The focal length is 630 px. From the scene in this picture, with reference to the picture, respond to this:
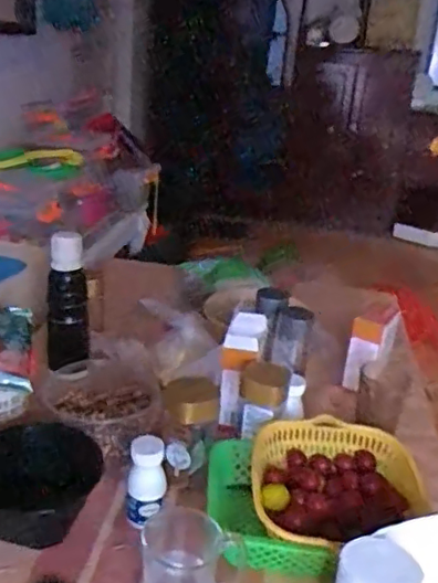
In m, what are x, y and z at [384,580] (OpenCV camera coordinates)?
(0.144, 0.254, 0.581)

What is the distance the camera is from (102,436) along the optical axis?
0.852 m

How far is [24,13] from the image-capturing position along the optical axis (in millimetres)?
1479

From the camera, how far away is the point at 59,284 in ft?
3.294

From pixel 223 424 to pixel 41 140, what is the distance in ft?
4.181

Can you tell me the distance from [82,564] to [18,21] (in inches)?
52.81

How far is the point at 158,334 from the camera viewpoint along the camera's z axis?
1.103m

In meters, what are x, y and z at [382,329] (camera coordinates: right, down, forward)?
(0.261, 0.060, 1.048)

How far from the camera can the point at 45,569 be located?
2.295 feet

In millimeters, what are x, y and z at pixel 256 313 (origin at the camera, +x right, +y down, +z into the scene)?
(56, 33, 1006)

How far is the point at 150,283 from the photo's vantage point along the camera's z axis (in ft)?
4.664

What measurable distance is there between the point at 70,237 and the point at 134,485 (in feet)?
1.365

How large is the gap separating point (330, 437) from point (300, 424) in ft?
0.136

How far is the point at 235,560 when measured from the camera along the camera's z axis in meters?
0.713

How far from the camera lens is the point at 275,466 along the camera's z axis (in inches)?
33.10

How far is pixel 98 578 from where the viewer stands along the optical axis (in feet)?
2.298

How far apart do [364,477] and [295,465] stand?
8.6cm
